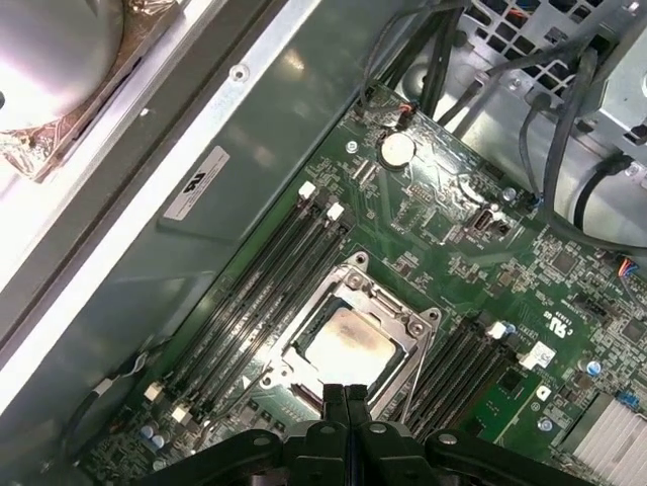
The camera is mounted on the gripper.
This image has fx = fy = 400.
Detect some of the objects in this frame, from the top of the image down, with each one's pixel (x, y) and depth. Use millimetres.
black cable: [569, 50]; 211 mm
shiny silver round object: [55, 55]; 243 mm
black cable: [587, 64]; 178 mm
black cable: [391, 77]; 264 mm
black cable: [435, 78]; 257 mm
black cable: [541, 102]; 258 mm
black cable: [478, 105]; 263 mm
shiny silver round object: [397, 150]; 243 mm
black cable: [615, 164]; 248 mm
green motherboard: [532, 332]; 242 mm
shiny silver round object: [545, 424]; 239 mm
black cable: [69, 430]; 194 mm
silver metal heatsink: [615, 448]; 230 mm

